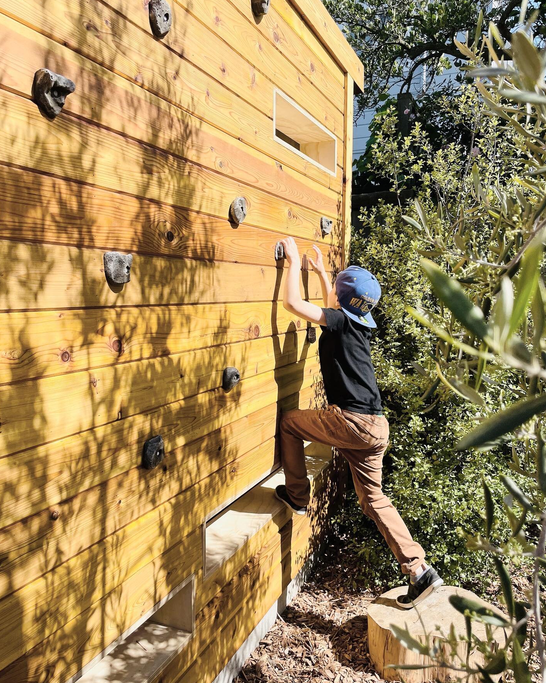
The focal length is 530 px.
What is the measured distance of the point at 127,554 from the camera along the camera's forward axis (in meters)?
2.01

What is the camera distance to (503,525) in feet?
12.4

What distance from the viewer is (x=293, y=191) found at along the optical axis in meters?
3.53

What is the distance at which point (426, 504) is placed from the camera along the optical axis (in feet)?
12.9

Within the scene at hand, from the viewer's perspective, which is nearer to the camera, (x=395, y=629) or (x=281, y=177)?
(x=395, y=629)

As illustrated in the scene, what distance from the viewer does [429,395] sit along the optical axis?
3.94ft

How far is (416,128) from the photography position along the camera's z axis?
4.49 m

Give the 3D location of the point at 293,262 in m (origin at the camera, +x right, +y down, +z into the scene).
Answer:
(0.12, -0.48, 3.25)

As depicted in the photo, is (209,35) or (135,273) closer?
(135,273)

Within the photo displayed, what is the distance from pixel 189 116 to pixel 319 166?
75.0 inches

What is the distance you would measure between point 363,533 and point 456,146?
3673mm

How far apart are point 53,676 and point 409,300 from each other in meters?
3.43

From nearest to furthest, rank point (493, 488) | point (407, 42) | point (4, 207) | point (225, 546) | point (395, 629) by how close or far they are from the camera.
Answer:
point (395, 629) < point (4, 207) < point (225, 546) < point (493, 488) < point (407, 42)

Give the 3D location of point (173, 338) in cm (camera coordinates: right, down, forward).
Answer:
(-42, -1, 226)

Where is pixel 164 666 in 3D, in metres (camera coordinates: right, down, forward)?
(-0.45, 1.34, 2.21)

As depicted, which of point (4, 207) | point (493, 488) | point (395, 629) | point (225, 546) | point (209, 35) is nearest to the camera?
point (395, 629)

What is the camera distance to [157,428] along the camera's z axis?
217cm

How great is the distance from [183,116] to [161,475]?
1.52 m

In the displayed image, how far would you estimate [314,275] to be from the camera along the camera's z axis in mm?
3984

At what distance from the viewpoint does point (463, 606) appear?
814 mm

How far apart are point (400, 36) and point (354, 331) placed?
26.7ft

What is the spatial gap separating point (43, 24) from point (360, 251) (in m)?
3.78

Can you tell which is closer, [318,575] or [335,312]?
[335,312]
